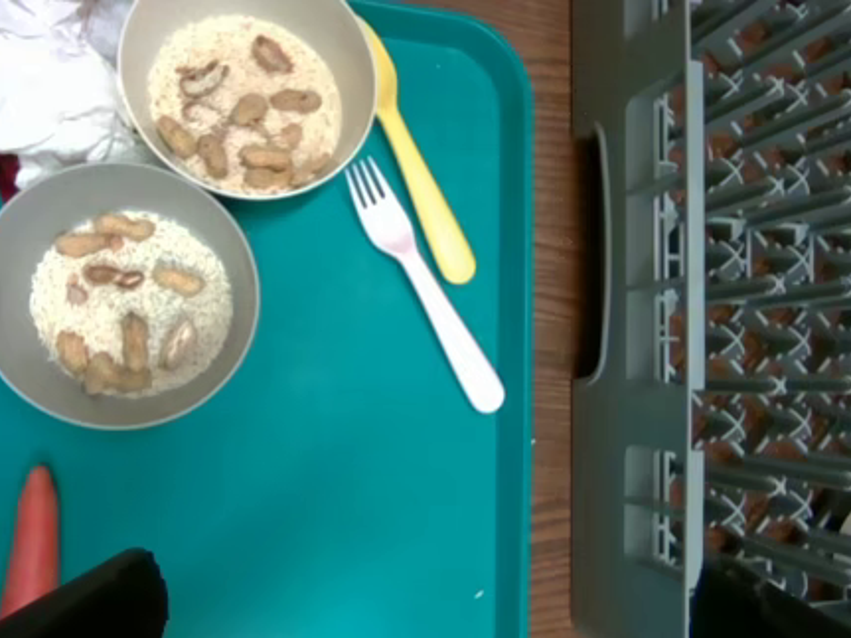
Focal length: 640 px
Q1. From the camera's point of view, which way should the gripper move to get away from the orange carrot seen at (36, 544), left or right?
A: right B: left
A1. A: right

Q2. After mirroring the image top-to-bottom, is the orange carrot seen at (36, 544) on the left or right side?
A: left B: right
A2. A: left

